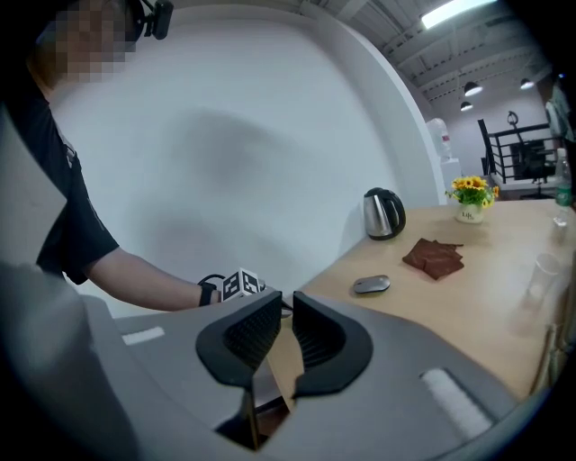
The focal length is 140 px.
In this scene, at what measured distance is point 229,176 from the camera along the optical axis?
408mm

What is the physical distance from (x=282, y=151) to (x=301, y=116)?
222 millimetres

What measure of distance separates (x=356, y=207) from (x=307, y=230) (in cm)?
30.6

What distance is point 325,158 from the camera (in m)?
0.55

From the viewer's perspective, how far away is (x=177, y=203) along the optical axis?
347 millimetres

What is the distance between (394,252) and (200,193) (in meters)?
0.70

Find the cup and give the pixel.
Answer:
(544, 273)

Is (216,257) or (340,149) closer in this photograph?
(216,257)

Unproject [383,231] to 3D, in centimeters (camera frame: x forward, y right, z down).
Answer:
(52.1, 41.5, 2.0)

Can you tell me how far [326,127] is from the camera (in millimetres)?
557

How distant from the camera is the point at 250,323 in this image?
6.6cm

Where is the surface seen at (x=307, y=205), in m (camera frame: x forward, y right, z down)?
(0.518, 0.073, -0.083)

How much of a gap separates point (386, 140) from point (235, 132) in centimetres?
102.9

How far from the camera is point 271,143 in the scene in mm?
458

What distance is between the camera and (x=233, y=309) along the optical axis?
0.226 feet

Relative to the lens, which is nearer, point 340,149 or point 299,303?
point 299,303

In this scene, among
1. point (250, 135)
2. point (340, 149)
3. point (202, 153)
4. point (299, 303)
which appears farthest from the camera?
point (340, 149)

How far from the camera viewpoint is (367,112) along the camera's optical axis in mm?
705
